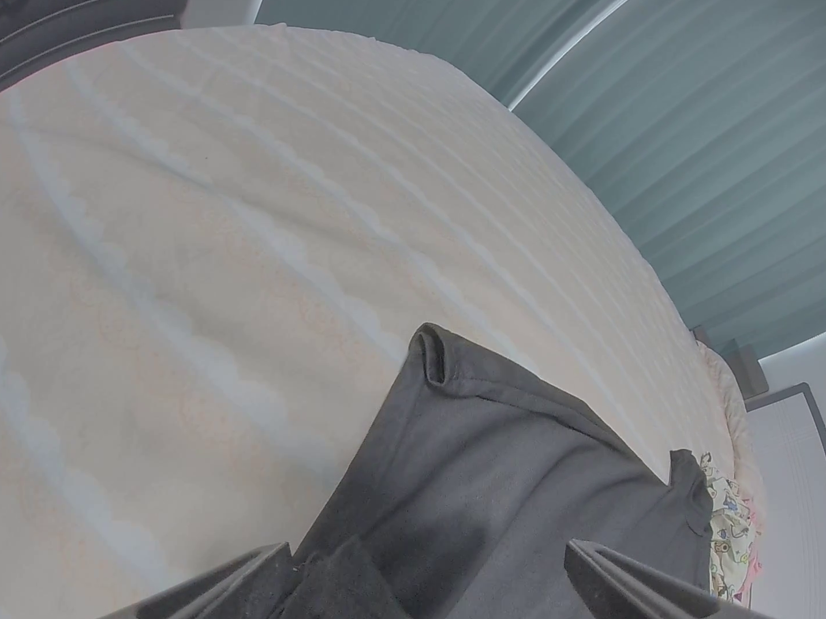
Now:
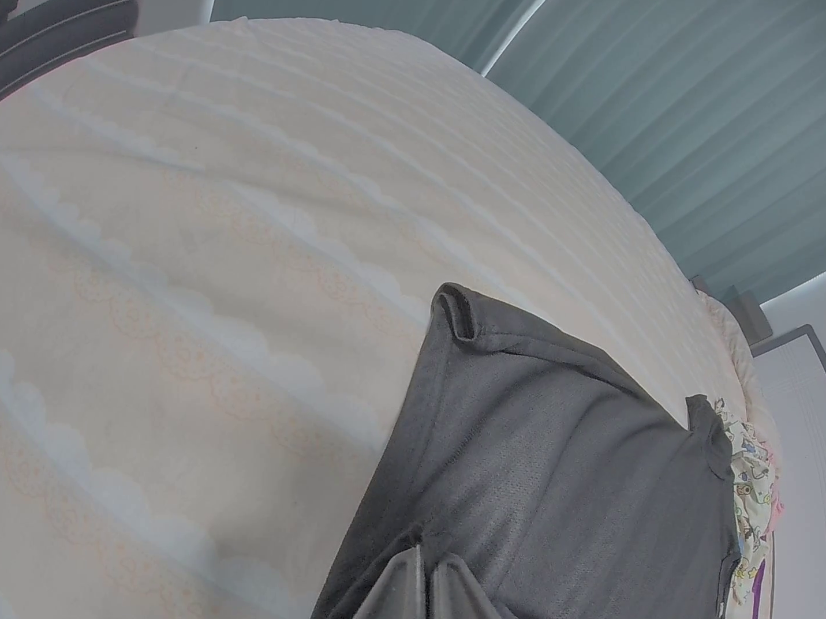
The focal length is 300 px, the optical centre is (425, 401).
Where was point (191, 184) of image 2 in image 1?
[193, 196]
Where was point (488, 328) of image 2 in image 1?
[461, 373]
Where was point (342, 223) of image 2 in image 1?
[333, 252]
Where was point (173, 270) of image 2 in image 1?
[162, 284]
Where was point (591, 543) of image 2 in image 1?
[545, 596]
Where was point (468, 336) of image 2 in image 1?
[440, 380]
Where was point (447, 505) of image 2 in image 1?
[394, 548]
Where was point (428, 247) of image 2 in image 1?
[416, 283]
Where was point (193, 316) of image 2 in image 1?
[173, 333]
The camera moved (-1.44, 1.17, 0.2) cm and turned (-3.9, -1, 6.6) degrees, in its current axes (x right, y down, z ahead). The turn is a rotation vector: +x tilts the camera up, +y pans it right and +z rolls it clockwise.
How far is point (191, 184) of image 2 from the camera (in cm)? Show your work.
Match in image 1: (193, 196)
Lens distortion: too large to triangulate
Depth ≈ 12.1 cm
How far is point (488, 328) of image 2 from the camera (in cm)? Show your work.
Match in image 1: (461, 373)
Lens distortion: small
Corrected for the turn = (461, 373) rotated by (3.9, 1, -6.6) degrees = (462, 348)
Parallax in x = 462 - 488 = -26 px
Pixels from centre = 462 - 425 = 37 px
Depth = (focal length × move right - pixels from centre × move ahead) / parallax = (300 × (-1.44) - 37 × 0.2) / (-26) = (-432 - 7.4) / (-26) = -439.4 / (-26) = 16.9 cm
